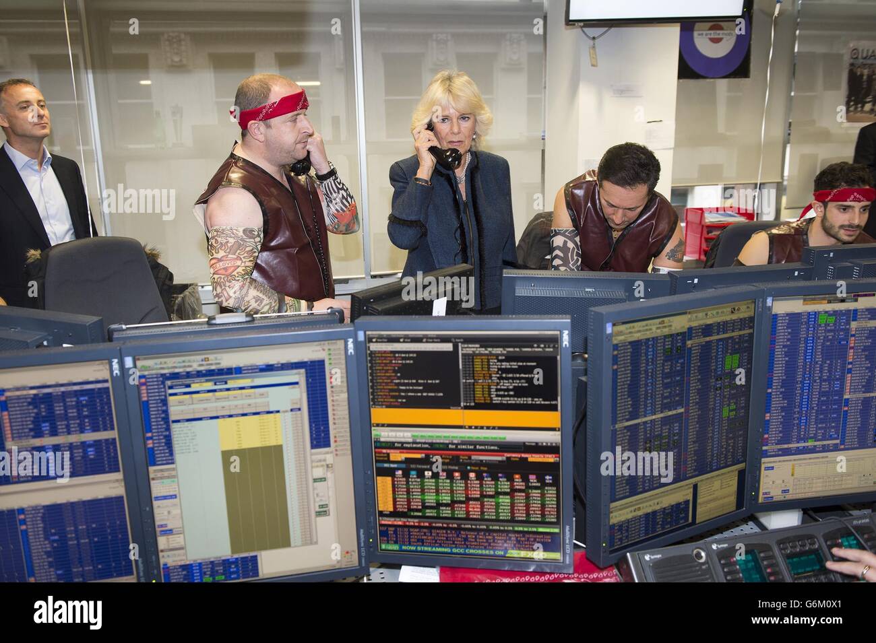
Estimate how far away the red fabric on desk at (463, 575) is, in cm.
148.6
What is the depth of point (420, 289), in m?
1.73
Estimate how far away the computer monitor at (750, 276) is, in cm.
172.0
